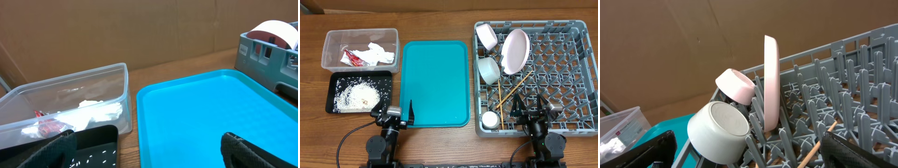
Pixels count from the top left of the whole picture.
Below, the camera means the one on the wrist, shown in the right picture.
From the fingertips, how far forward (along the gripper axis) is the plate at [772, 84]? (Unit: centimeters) 12.1 cm
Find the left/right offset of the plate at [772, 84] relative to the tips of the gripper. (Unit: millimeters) right 33 mm
